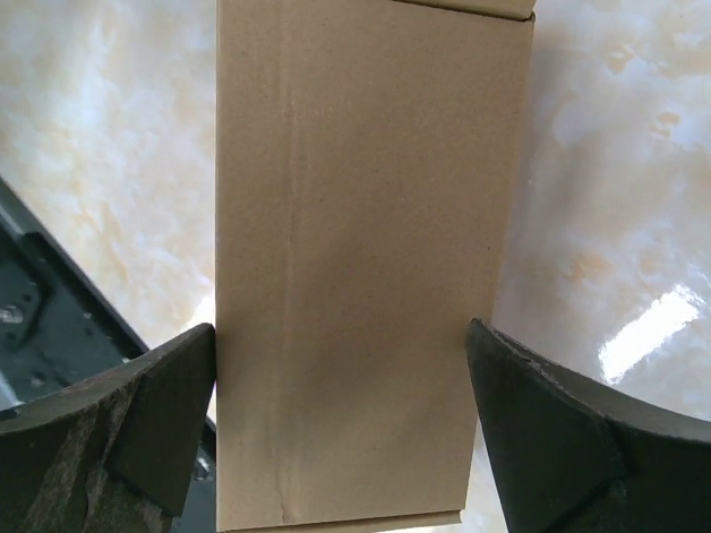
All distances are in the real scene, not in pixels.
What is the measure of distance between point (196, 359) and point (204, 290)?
0.440 feet

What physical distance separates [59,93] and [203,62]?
0.391 ft

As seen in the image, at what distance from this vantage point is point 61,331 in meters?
0.312

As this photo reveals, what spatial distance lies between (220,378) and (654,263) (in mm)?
162

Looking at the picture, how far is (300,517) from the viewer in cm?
15.5

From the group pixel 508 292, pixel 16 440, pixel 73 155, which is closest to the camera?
pixel 16 440

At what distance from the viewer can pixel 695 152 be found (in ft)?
0.507

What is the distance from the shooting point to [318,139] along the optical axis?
12.8 cm

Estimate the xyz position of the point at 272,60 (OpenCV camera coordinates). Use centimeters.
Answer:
(-2.3, -5.6, 12.1)

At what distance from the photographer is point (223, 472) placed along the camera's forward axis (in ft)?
0.481

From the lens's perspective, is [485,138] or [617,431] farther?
[485,138]

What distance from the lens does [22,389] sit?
335mm

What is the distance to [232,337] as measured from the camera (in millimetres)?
136

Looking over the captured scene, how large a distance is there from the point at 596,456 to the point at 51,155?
345 mm

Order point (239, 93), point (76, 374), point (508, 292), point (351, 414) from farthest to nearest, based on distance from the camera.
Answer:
point (76, 374)
point (508, 292)
point (351, 414)
point (239, 93)

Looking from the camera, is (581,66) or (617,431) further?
(581,66)

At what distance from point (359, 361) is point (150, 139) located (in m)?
0.194

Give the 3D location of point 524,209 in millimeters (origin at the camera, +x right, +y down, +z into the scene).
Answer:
(69, -23, 180)

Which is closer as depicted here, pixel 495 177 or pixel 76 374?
pixel 495 177

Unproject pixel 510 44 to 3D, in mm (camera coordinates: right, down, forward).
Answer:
(46, -66, 132)

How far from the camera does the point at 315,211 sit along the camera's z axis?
132 mm

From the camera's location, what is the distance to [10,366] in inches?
13.26

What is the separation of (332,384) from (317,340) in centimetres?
1.6
